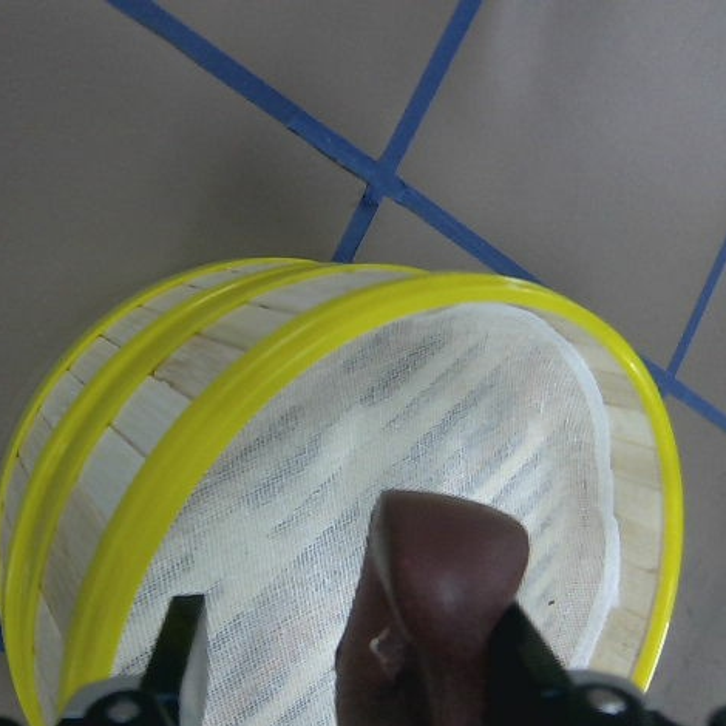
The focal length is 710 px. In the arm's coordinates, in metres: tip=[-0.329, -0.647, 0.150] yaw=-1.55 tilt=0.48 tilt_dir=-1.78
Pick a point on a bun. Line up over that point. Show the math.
Bun: pixel (444, 610)
Where the gripper would land: (340, 629)
Gap right in the picture ≈ 0.008 m
Gap up in the picture ≈ 0.016 m
Picture right, in the arm's axes = (cos(yaw), sin(yaw)) = (cos(-1.55), sin(-1.55)) = (0.021, -1.000)
Picture up, in the arm's axes = (-sin(yaw), cos(yaw)) = (1.000, 0.021)
Move = gap right × picture right + gap up × picture up = 0.008 × (0.021, -1.000) + 0.016 × (1.000, 0.021) = (0.016, -0.008) m
New position = tip + move = (-0.329, -0.647) + (0.016, -0.008) = (-0.313, -0.655) m
Distance to move = √(0.016² + (-0.008)²) = 0.018 m
Lined up before moving (within 0.02 m)? 0.018 < 0.02, so yes
